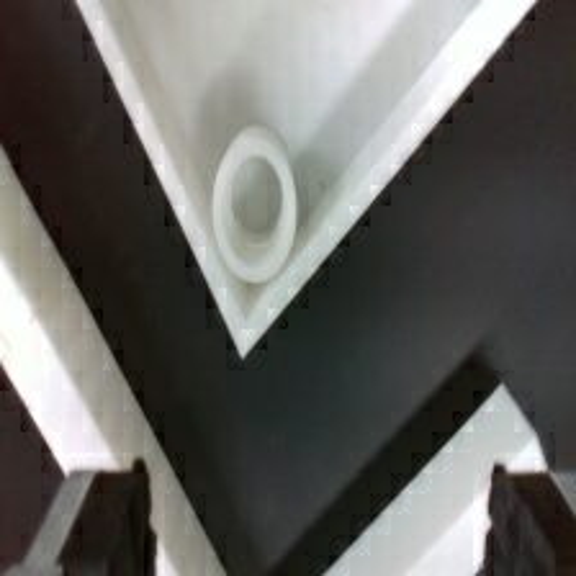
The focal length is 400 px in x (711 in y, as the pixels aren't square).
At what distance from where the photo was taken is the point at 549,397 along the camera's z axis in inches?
7.24

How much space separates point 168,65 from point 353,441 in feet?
0.395

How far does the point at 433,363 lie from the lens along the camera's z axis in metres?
0.181

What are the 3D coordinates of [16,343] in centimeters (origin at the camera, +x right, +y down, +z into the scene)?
(-10.8, 1.3, 16.0)

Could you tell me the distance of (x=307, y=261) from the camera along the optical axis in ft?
0.471

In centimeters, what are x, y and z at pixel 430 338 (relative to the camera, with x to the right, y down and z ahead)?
(6.1, 1.3, 17.8)

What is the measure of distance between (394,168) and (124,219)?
111 millimetres

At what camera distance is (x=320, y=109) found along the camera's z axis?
0.520ft

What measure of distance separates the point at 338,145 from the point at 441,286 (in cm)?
5.7

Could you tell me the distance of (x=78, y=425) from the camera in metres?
0.168

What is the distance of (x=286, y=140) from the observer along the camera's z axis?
0.160 meters

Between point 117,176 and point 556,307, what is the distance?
0.189m

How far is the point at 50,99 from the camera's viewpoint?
162 mm

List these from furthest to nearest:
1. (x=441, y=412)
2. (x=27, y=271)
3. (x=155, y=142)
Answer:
(x=441, y=412)
(x=27, y=271)
(x=155, y=142)

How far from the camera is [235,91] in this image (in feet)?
0.516

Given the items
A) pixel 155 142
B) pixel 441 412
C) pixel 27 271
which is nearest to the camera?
pixel 155 142

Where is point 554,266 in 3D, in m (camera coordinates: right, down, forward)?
(0.111, -0.004, 0.173)

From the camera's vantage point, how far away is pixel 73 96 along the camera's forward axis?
16.2 centimetres

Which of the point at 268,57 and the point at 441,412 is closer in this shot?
the point at 268,57

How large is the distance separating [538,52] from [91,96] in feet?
0.577

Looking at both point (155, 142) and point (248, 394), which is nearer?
point (155, 142)

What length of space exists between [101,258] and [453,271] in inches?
5.91

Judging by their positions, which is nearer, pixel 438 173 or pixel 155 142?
pixel 155 142
